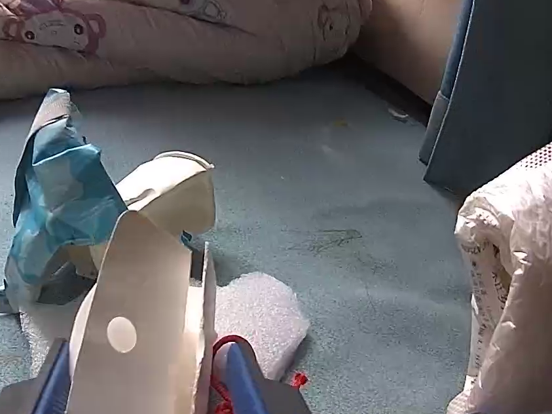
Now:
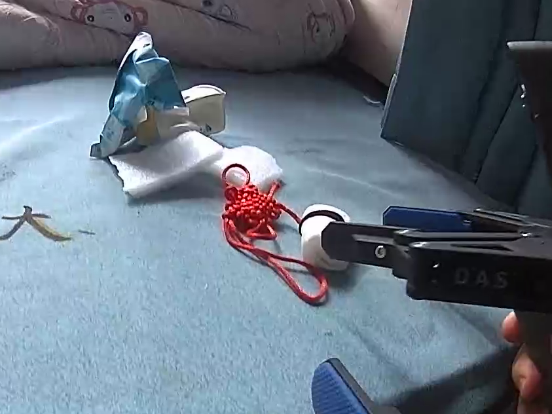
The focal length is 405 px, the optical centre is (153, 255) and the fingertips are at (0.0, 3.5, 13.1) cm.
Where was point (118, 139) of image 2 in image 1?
[28, 298]
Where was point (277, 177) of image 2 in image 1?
[301, 340]
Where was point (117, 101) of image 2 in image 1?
[18, 229]
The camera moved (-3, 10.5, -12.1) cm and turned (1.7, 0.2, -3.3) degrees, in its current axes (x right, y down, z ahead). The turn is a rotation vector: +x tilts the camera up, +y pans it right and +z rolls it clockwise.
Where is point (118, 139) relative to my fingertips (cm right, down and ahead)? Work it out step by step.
Match in image 1: (28, 298)
Lens distortion: small
With the camera's turn undone = (28, 298) rotated by (-1.7, -0.2, 3.3) degrees = (23, 303)
Parallax in y = 303 - 139 = 164 px
Pixels from centre = 303 - 255 = 48 px
Depth = (focal length * move down - pixels from centre * move ahead) / parallax = (405 * 10.5 - 48 * (-12.1)) / 164 = (4252.5 - (-580.8)) / 164 = 4833.3 / 164 = 29.5 cm
Right of the camera: about -2.6 cm
Down from the camera: about -8.7 cm
From the fingertips = (right, down, depth) - fingertips = (-2.6, -8.7, 29.5) - (0.0, 3.5, 13.1) = (-2.6, -12.2, 16.4) cm
Between the fingers? no
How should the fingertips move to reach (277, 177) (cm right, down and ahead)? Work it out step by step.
Match in image 1: (301, 340)
Lens distortion: small
With the camera's turn undone = (301, 340) rotated by (-1.7, -0.2, 3.3) degrees = (295, 361)
Parallax in y = 361 - 177 = 184 px
Pixels from centre = 361 - 255 = 106 px
Depth = (focal length * move down - pixels from centre * move ahead) / parallax = (405 * 10.5 - 106 * (-12.1)) / 184 = (4252.5 - (-1282.6)) / 184 = 5535.1 / 184 = 30.1 cm
Right of the camera: about 9.6 cm
Down from the camera: about -6.1 cm
From the fingertips = (right, down, depth) - fingertips = (9.6, -6.1, 30.1) - (0.0, 3.5, 13.1) = (9.6, -9.6, 17.0) cm
Between the fingers? no
